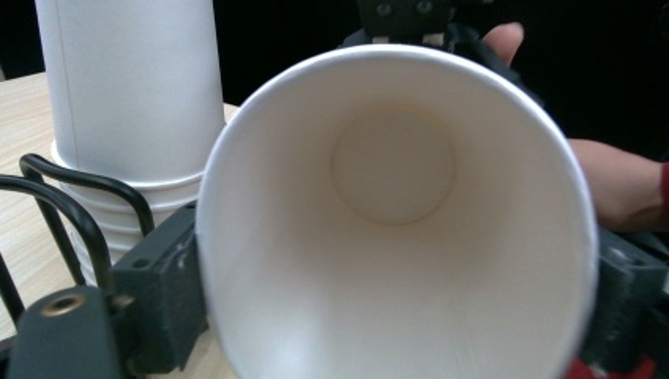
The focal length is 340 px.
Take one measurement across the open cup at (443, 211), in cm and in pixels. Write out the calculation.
Actual size ≈ 7.8 cm
Edges: (198, 211), (592, 211)
Apparent size = 592 - 198 = 394 px
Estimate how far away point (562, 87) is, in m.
0.780
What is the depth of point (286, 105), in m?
0.075
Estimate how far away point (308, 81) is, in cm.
6.9
